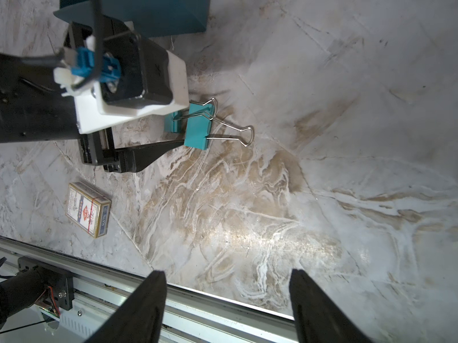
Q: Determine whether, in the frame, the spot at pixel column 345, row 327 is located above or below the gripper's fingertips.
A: below
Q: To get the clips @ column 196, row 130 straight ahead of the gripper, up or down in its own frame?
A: up
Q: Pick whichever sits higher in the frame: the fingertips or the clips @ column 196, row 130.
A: the clips @ column 196, row 130
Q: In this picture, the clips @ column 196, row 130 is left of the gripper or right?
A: left
